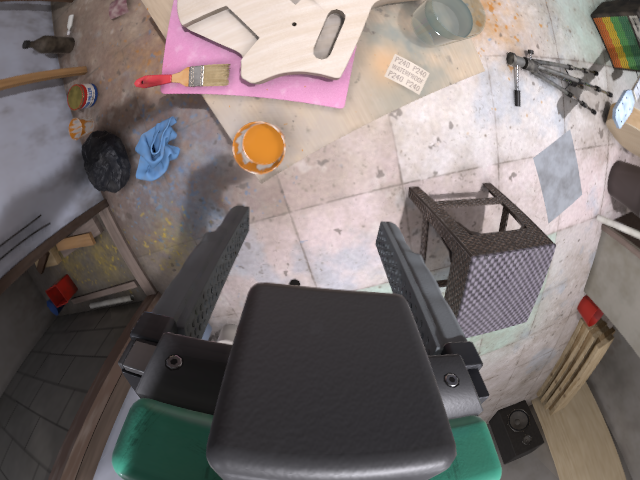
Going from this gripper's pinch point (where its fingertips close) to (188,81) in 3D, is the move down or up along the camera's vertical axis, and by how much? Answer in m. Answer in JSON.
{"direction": "up", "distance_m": 0.280}

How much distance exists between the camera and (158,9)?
1.084ft

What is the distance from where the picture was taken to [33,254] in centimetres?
50.8

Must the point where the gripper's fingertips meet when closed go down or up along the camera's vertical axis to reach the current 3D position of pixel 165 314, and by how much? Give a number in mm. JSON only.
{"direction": "down", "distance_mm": 33}

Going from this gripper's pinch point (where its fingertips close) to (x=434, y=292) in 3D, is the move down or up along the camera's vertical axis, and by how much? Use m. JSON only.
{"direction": "down", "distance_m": 0.031}

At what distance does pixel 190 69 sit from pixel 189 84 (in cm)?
2.9

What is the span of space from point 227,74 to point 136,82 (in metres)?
0.20

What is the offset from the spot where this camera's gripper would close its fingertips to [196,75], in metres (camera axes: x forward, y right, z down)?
(0.224, -0.218, -0.286)

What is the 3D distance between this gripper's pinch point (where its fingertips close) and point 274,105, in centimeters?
37.3

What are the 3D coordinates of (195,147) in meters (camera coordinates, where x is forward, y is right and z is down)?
(0.816, -0.419, -0.311)

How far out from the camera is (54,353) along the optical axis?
2.936 feet

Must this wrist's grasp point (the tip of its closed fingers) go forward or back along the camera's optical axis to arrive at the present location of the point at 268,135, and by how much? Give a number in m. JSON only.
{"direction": "forward", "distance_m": 0.268}

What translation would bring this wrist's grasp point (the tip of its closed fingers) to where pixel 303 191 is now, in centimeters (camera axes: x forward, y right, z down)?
(73.2, -5.2, -15.3)

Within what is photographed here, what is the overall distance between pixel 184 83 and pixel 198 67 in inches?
1.59

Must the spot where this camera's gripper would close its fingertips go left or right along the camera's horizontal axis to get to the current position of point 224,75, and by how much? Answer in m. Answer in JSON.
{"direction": "left", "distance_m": 0.164}

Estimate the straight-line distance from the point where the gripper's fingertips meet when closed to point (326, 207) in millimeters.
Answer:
767

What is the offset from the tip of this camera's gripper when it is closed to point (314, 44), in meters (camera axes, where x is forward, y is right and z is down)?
(0.185, -0.005, -0.300)

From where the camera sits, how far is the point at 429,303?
9.9cm

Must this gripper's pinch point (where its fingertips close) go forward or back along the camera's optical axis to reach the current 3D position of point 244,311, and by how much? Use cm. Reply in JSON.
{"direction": "back", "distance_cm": 12.5}

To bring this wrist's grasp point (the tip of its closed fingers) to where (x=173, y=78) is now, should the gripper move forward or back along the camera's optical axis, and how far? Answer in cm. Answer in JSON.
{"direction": "forward", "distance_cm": 22.4}
